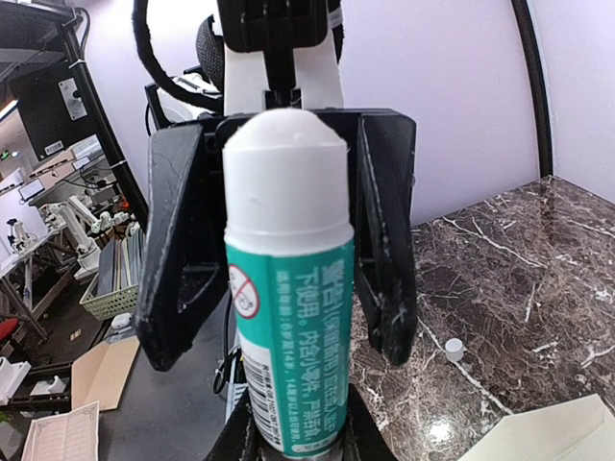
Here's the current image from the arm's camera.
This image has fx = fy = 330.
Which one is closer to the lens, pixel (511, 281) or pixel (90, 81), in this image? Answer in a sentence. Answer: In this photo, of pixel (511, 281) and pixel (90, 81), the one closer to the camera is pixel (511, 281).
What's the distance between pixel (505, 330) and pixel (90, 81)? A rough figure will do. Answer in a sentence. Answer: The real-world distance between pixel (505, 330) and pixel (90, 81) is approximately 895 mm.
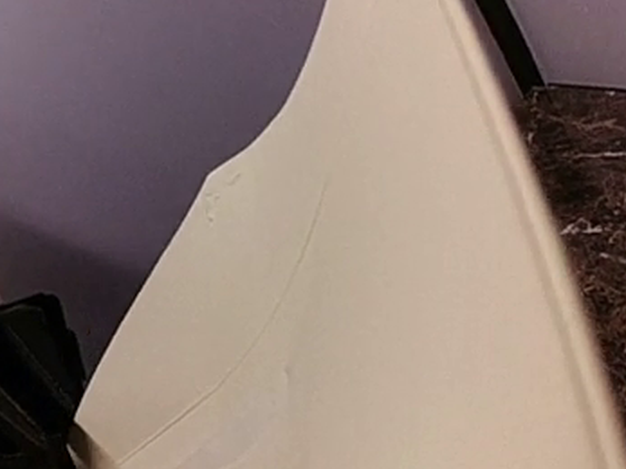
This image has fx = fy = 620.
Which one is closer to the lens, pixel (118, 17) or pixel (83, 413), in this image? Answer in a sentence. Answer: In this photo, of pixel (118, 17) and pixel (83, 413), the one closer to the camera is pixel (83, 413).
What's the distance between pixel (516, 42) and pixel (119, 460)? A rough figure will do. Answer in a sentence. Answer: The real-world distance between pixel (516, 42) and pixel (119, 460) is approximately 840 mm.
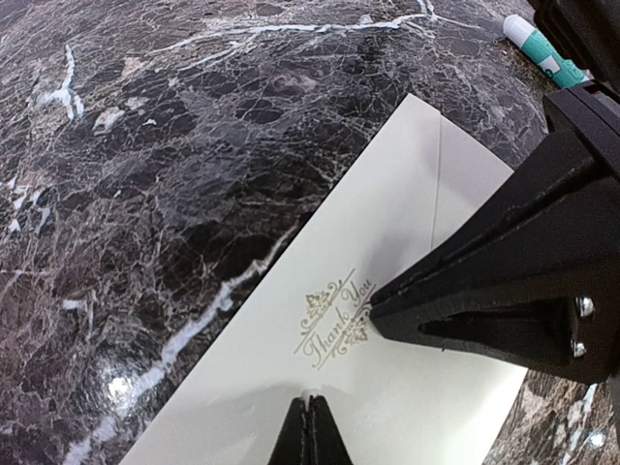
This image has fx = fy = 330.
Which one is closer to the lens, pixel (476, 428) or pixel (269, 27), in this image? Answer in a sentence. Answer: In this photo, of pixel (476, 428) and pixel (269, 27), the one closer to the camera is pixel (476, 428).
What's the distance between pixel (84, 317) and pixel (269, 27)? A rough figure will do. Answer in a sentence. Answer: The real-world distance between pixel (84, 317) and pixel (269, 27) is approximately 166 mm.
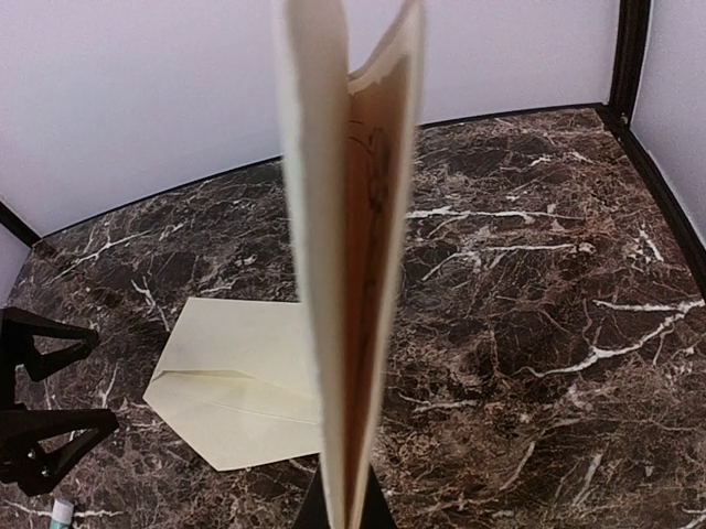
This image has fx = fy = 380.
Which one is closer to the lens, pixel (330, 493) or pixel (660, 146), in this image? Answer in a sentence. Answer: In this photo, of pixel (330, 493) and pixel (660, 146), the one closer to the camera is pixel (330, 493).
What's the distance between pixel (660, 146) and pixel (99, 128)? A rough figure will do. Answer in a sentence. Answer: The real-world distance between pixel (660, 146) and pixel (99, 128) is approximately 808 mm.
